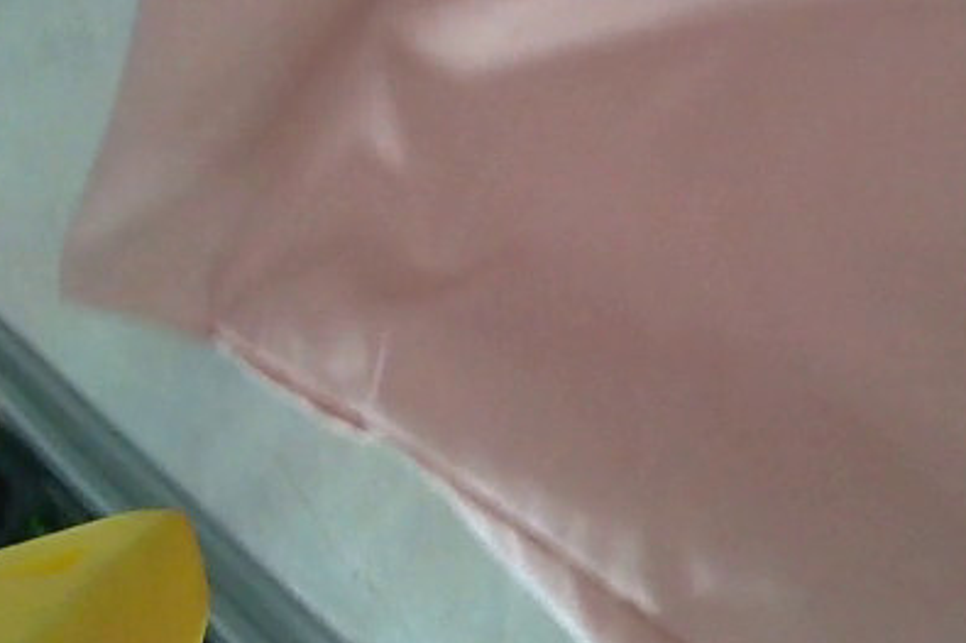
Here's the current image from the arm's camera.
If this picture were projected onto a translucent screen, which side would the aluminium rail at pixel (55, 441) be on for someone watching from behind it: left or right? right
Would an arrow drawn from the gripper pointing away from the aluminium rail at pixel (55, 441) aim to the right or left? right
